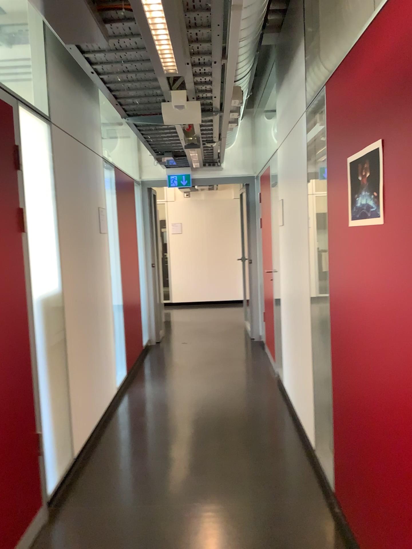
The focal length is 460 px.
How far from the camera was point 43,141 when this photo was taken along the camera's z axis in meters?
2.62

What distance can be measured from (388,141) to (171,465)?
231cm

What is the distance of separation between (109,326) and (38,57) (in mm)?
2188

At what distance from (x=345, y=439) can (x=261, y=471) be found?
35.0 inches

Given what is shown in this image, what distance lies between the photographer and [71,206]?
307 cm

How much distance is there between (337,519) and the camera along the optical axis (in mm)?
2258

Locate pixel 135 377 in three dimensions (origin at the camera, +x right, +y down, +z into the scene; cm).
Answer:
(-73, 107, 468)

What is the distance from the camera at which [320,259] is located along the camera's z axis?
8.61 feet

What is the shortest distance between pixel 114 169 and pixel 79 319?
5.91ft

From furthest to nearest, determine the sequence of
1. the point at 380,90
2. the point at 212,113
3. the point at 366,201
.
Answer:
the point at 212,113 → the point at 366,201 → the point at 380,90

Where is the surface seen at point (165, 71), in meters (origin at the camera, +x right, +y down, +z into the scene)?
(-0.20, -0.97, 2.20)

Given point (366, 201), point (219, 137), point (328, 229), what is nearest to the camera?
point (366, 201)

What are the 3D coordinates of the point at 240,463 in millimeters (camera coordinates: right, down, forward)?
(210, 1193, 2877)

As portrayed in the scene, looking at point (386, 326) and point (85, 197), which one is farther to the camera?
point (85, 197)

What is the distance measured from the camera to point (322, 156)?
7.89 feet

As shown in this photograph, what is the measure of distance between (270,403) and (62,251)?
2146 mm

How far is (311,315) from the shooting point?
2.78 m

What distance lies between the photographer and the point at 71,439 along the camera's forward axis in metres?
2.88

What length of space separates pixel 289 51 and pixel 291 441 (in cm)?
268

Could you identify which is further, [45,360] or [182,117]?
[182,117]

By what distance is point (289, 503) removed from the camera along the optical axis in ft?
8.00

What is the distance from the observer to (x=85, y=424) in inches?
125

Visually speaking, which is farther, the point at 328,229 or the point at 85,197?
the point at 85,197
